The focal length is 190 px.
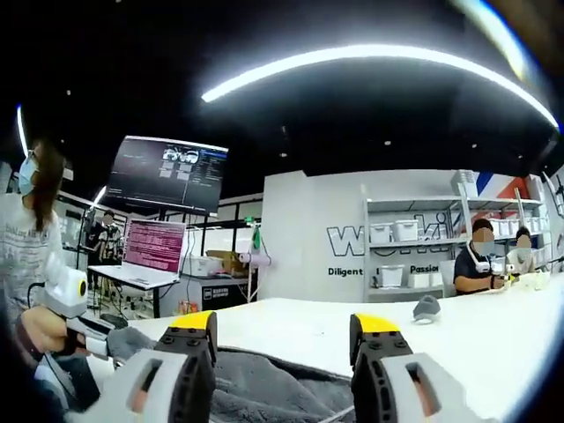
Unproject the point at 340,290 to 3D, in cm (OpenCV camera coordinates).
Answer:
(85.5, 94.8, 259.7)

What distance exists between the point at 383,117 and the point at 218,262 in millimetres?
3083

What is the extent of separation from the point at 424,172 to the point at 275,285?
3154 millimetres

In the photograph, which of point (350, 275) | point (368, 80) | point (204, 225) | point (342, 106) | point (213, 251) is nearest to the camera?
point (368, 80)

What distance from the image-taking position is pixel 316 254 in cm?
283.5

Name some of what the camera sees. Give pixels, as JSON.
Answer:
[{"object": "person", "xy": [26, 238]}, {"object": "towel", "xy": [264, 383]}]

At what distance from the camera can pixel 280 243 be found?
295.3cm

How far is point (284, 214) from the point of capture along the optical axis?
3.047 meters

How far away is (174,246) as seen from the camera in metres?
0.699

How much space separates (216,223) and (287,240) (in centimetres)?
221.7

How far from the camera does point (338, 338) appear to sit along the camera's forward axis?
1.567 ft

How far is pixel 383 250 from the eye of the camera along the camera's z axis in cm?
244.9

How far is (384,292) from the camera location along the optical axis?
1.872m

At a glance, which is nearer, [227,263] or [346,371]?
[346,371]

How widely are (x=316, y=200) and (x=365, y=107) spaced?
1672 mm

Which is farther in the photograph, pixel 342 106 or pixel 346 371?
pixel 342 106

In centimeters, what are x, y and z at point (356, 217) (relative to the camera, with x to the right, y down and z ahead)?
(112.9, -15.7, 273.5)

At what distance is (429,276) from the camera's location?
171.2 centimetres
